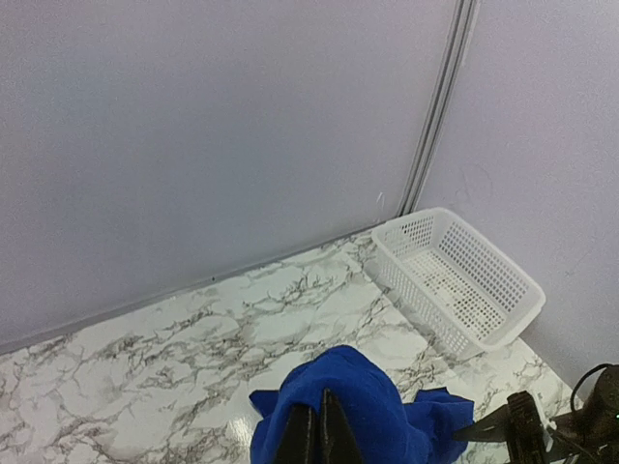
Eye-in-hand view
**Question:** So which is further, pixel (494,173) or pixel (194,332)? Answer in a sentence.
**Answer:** Out of pixel (494,173) and pixel (194,332), the one further from the camera is pixel (494,173).

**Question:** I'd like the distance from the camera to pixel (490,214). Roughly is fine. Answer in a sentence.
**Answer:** Pixel (490,214) sits 68 centimetres from the camera.

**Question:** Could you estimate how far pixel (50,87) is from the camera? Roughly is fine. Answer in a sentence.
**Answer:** Seen from the camera, pixel (50,87) lies at a depth of 29 centimetres.

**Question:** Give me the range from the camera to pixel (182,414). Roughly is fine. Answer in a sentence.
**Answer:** Seen from the camera, pixel (182,414) lies at a depth of 43 centimetres.

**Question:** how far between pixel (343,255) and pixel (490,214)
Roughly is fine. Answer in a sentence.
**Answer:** The estimated distance from pixel (490,214) to pixel (343,255) is 36 centimetres.

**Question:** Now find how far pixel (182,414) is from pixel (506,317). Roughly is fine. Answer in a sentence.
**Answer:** Pixel (182,414) lies at a distance from pixel (506,317) of about 67 centimetres.

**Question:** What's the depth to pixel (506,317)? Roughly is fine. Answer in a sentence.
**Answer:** Pixel (506,317) sits 63 centimetres from the camera.

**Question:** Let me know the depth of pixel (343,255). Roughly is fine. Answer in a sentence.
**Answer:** Measured from the camera, pixel (343,255) is 75 centimetres away.

